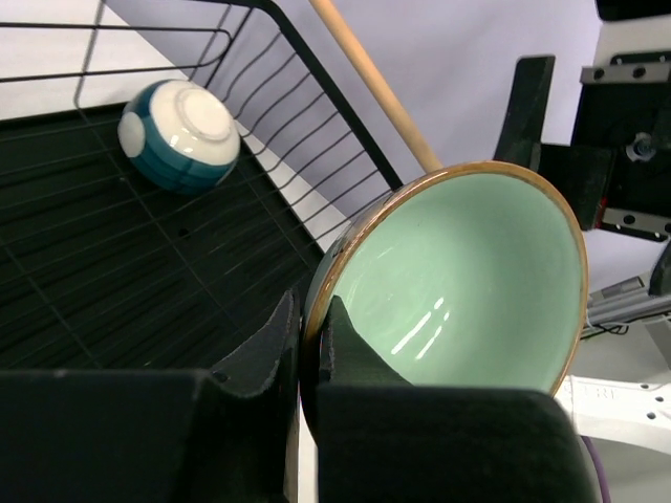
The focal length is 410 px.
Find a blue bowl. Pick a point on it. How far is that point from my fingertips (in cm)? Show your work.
Where the fingertips would meet: pixel (317, 303), depth ≈ 14.9 cm
Blue bowl: pixel (178, 133), depth ≈ 36.7 cm
Ahead = object depth - fingertip depth = 36.7 - 14.9 = 21.8 cm
Right of the fingertips ≈ -13.4 cm
Down from the fingertips ≈ -12.6 cm
Straight-line distance = √(ahead² + right² + down²) = √(21.8² + (-13.4)² + (-12.6)²) = 28.5 cm
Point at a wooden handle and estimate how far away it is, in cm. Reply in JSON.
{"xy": [383, 91], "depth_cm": 42.3}
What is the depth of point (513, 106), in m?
0.24
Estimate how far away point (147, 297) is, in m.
0.38
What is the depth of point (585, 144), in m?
0.25
